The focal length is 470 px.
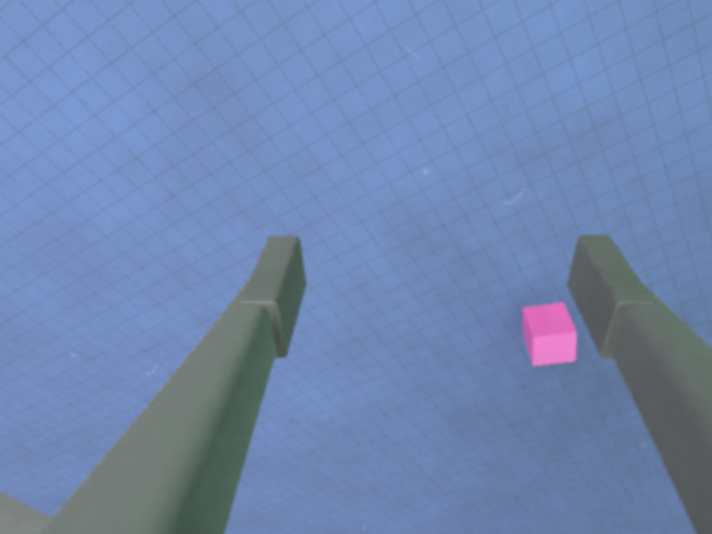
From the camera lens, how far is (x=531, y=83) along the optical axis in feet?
0.701

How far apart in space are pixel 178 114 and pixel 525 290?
0.223m

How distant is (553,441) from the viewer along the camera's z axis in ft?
1.277

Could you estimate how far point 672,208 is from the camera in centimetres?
25.0

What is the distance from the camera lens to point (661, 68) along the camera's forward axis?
205 millimetres

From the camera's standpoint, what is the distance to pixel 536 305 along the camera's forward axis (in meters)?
0.299

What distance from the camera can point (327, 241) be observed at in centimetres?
27.8

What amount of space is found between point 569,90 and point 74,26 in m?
0.230

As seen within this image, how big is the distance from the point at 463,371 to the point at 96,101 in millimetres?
279

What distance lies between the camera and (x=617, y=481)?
0.423 metres

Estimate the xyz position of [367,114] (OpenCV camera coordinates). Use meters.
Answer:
(0.006, -0.076, 0.229)

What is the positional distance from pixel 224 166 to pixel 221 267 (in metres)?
0.069

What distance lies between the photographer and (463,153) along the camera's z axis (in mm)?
238

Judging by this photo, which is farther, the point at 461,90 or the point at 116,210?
the point at 116,210

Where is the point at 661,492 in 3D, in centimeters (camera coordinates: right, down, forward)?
(28.7, 21.1, 43.2)
